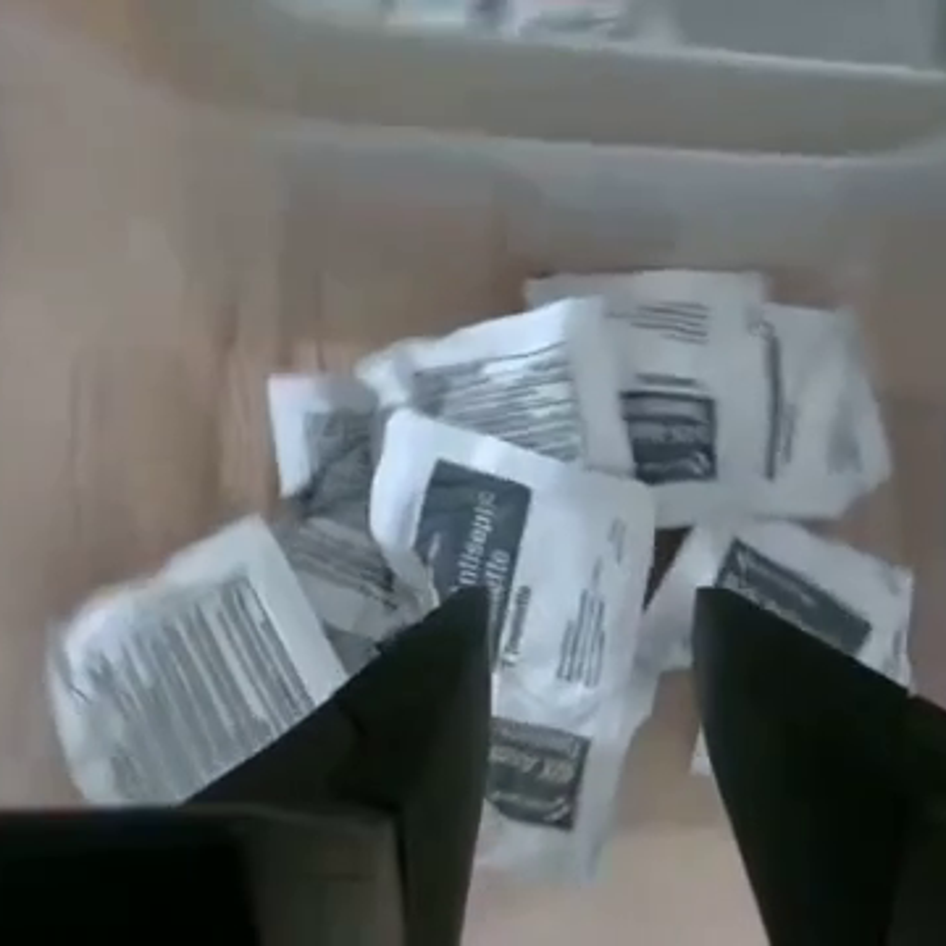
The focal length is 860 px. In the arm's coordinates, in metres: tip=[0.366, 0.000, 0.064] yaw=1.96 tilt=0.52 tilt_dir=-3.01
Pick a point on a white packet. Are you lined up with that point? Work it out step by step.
White packet: at (526, 526)
Spot straight below the gripper: (535, 614)
Error right in the image ≈ -0.002 m
Error up in the image ≈ 0.017 m
Image right, in the arm's axes = (cos(yaw), sin(yaw)) = (cos(1.96), sin(1.96)) = (-0.379, 0.925)
Image up, in the arm's axes = (-sin(yaw), cos(yaw)) = (-0.925, -0.379)
Move = error right · image right + error up · image up = -0.002 · (-0.379, 0.925) + 0.017 · (-0.925, -0.379) = (-0.015, -0.008) m
New position = tip + move = (0.366, 0.000) + (-0.015, -0.008) = (0.351, -0.008) m
Length of the move = √((-0.015)² + (-0.008)²) = 0.017 m
Lined up (within 0.02 m)? 0.017 < 0.02, so yes
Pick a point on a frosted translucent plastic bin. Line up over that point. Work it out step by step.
Frosted translucent plastic bin: at (43, 250)
Spot straight below the gripper: (535, 614)
Error right in the image ≈ -0.099 m
Error up in the image ≈ 0.071 m
Image right, in the arm's axes = (cos(yaw), sin(yaw)) = (cos(1.96), sin(1.96)) = (-0.379, 0.925)
Image up, in the arm's axes = (-sin(yaw), cos(yaw)) = (-0.925, -0.379)
Move = error right · image right + error up · image up = -0.099 · (-0.379, 0.925) + 0.071 · (-0.925, -0.379) = (-0.028, -0.118) m
New position = tip + move = (0.366, 0.000) + (-0.028, -0.118) = (0.338, -0.118) m
Length of the move = √((-0.028)² + (-0.118)²) = 0.121 m
Lined up before moving (within 0.02 m)? 0.121 ≥ 0.02, so no
